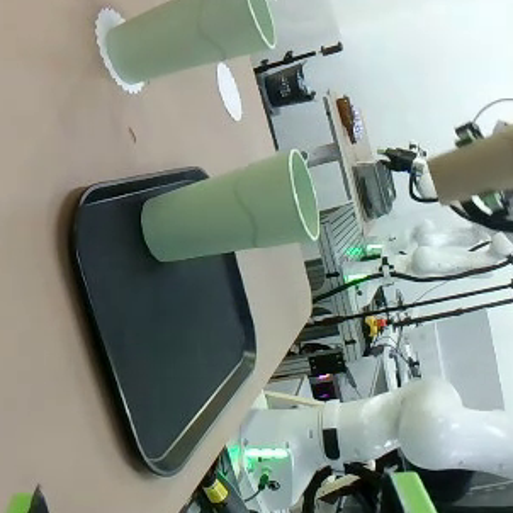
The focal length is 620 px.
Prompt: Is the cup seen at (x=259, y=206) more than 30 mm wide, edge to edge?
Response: yes

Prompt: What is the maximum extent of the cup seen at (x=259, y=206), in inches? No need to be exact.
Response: 7 in

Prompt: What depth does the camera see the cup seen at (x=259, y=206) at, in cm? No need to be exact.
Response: 54 cm

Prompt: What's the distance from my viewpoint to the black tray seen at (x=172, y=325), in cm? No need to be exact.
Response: 61 cm

